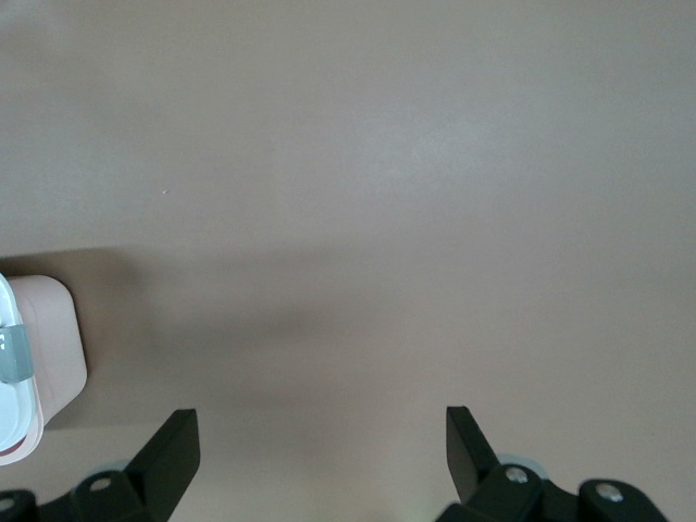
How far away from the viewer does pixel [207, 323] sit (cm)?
The depth is 62.6 centimetres.

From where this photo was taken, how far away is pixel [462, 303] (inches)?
Roughly 24.1 inches from the viewpoint.

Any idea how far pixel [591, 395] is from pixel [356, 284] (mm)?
The distance is about 393 millimetres.

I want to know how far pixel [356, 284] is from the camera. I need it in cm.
It's roughly 61.1 centimetres from the lens.

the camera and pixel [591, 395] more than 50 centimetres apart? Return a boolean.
true

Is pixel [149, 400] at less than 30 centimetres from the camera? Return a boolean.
false

